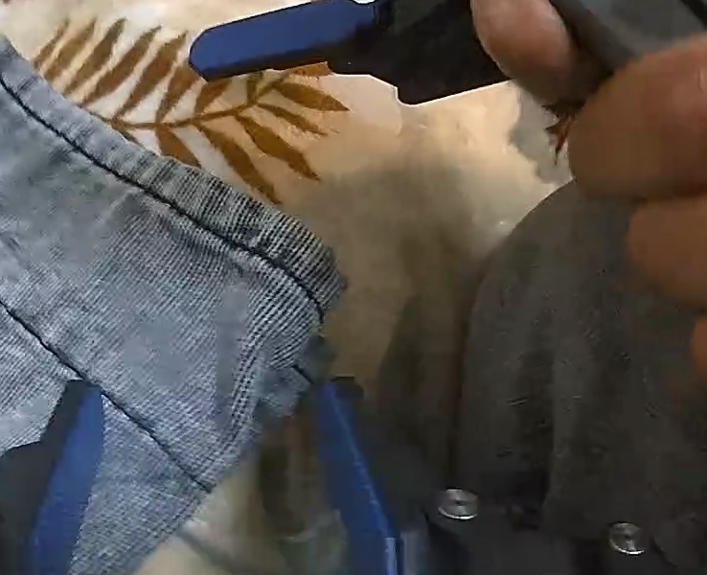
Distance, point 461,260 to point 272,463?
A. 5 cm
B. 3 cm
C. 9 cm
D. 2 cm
C
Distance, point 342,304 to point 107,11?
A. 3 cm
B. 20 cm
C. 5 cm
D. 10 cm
B
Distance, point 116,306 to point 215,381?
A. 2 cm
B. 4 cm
B
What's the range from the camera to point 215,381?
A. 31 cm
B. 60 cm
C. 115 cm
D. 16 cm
D
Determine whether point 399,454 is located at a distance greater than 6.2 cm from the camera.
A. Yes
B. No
A
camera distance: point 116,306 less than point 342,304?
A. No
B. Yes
B
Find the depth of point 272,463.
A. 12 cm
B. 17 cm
B
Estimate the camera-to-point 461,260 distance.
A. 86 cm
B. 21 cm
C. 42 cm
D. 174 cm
B
